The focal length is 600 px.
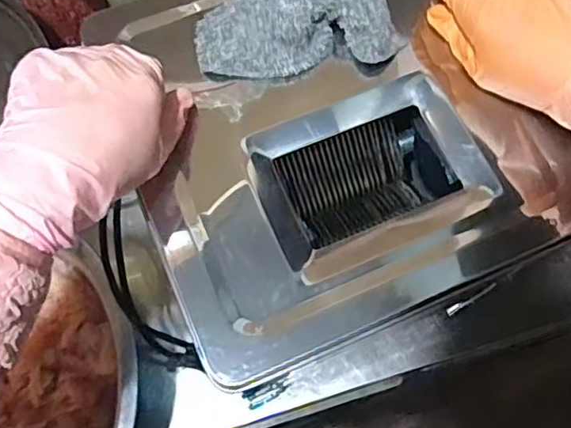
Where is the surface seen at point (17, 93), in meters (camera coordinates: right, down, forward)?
(-0.140, -0.063, 0.312)

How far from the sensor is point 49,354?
21.71 inches

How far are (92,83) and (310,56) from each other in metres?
0.15

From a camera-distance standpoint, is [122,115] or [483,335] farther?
[483,335]

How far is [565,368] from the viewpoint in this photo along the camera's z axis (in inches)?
40.11

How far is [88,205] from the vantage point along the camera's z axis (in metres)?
0.30

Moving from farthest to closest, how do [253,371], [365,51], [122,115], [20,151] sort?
[365,51] > [253,371] > [122,115] > [20,151]

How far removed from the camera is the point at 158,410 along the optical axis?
2.006 ft

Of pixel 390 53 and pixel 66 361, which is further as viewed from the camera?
pixel 66 361

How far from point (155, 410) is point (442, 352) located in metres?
0.32

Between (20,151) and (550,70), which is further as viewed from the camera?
(550,70)

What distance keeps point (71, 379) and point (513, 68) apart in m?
0.45

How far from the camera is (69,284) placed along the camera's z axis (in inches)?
23.21

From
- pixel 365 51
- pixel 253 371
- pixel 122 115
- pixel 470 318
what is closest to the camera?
pixel 122 115

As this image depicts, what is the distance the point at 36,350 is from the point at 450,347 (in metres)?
0.43

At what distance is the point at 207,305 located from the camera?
0.35m

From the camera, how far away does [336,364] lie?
649 millimetres

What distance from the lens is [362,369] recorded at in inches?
25.90

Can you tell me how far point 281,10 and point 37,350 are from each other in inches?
14.77

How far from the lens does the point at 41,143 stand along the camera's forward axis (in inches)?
11.47

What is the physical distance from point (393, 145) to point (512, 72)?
0.347 feet

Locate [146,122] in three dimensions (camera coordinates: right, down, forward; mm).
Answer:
(-77, -51, 328)

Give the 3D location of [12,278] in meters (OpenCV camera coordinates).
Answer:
(-0.121, 0.028, 0.267)
